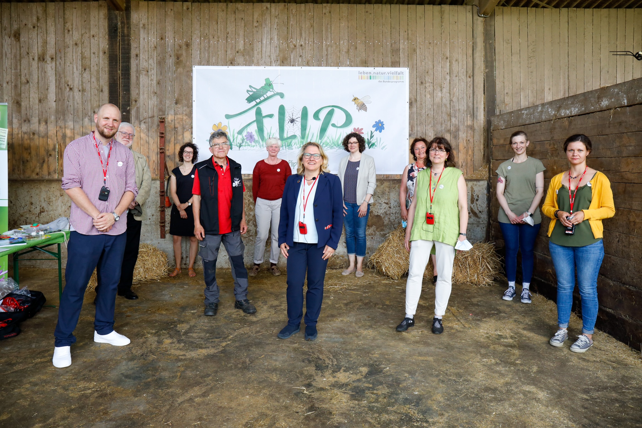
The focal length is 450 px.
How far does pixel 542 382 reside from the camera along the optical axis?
259cm

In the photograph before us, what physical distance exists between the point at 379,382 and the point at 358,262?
8.85 ft

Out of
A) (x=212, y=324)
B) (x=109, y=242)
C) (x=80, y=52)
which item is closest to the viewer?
(x=109, y=242)

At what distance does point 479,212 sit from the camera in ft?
19.0

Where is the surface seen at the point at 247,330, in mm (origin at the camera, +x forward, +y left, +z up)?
(3459, 568, -903)

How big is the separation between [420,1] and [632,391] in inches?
197

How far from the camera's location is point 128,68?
5633mm

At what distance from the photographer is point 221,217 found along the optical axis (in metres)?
3.72

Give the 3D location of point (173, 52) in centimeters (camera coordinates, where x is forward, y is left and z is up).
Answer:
(564, 187, 205)

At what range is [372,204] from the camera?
226 inches

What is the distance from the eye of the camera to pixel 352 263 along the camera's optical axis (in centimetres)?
532

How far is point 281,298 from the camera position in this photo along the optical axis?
437cm

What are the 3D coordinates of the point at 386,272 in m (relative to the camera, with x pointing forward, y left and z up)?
(5.17, -0.76, -0.67)

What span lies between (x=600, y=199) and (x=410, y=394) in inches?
72.7

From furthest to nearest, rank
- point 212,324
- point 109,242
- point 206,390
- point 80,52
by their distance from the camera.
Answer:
1. point 80,52
2. point 212,324
3. point 109,242
4. point 206,390

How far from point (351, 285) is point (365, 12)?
11.5 feet

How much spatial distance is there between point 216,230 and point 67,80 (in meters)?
3.54

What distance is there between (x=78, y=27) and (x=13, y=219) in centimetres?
256

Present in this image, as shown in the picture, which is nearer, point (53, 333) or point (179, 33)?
point (53, 333)

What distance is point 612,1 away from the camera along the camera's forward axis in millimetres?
5742

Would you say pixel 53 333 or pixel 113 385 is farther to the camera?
pixel 53 333

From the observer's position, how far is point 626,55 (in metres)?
5.90
